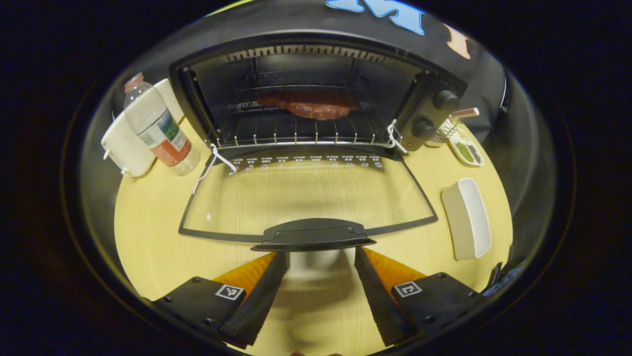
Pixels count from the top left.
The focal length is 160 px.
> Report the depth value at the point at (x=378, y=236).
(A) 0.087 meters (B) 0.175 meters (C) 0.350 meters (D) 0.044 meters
(B) 0.175 meters
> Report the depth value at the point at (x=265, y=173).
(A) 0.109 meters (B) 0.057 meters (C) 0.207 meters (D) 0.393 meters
(C) 0.207 meters
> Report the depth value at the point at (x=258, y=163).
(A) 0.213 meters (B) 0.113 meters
(A) 0.213 meters
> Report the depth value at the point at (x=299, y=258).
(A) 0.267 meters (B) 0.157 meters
(B) 0.157 meters
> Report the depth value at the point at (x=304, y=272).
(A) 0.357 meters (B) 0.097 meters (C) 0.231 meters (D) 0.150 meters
(D) 0.150 meters
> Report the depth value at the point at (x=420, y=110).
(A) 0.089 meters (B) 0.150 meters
(B) 0.150 meters
